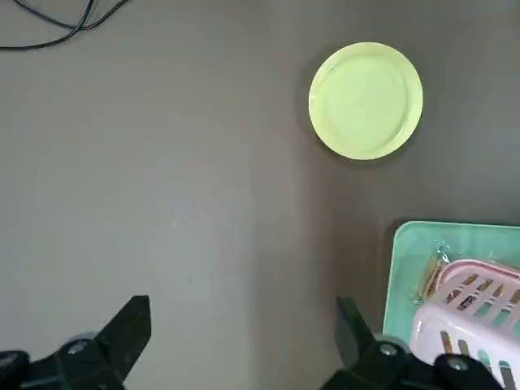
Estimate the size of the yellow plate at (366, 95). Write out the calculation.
Actual size ≈ 18.7 cm
Edges: (365, 42), (365, 159)
Apparent size = 159 - 42 = 117 px
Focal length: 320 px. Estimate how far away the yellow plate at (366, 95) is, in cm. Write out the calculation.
Depth = focal length × actual size / apparent size = 320 × 18.7 / 117 = 51.1 cm
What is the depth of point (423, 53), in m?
0.516
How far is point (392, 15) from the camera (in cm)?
50.9
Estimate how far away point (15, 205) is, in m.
0.562
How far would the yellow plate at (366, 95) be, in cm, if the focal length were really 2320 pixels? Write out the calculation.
Depth = focal length × actual size / apparent size = 2320 × 18.7 / 117 = 370.8 cm
